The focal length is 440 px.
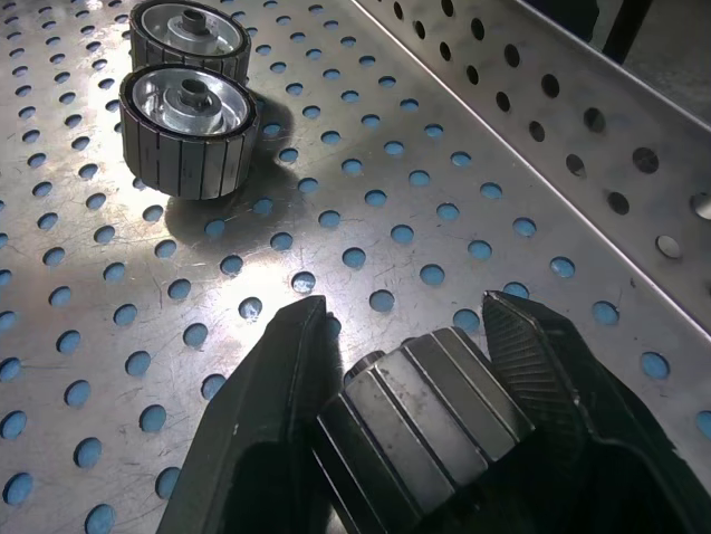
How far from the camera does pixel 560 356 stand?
0.237 ft

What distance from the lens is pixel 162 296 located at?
0.404 ft

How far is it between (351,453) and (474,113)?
12.9 centimetres

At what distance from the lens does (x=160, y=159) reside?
12.0cm

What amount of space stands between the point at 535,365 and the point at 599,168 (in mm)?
74

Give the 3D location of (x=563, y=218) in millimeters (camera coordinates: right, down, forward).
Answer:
(64, -15, 135)

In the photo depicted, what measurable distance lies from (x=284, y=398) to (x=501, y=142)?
0.122 m

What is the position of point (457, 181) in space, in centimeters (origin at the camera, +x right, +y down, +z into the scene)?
(3.3, -2.8, 14.3)

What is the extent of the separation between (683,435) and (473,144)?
10.3 centimetres

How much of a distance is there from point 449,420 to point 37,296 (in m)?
0.119

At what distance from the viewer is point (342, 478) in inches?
3.04

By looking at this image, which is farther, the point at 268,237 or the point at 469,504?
the point at 268,237

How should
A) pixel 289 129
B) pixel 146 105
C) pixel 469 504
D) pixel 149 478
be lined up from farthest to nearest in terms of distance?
1. pixel 289 129
2. pixel 146 105
3. pixel 149 478
4. pixel 469 504

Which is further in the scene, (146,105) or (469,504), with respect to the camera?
(146,105)

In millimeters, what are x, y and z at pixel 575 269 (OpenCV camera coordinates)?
(63, 1, 126)

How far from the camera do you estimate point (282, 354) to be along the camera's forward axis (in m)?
0.080

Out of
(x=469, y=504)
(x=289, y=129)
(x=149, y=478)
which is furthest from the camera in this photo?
(x=289, y=129)

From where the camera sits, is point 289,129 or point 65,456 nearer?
point 65,456

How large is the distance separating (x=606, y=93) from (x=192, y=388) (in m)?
0.131

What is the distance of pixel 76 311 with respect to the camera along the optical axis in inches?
4.79

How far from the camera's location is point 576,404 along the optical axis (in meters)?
0.065

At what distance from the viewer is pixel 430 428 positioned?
0.076 metres

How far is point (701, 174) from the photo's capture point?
0.329 ft
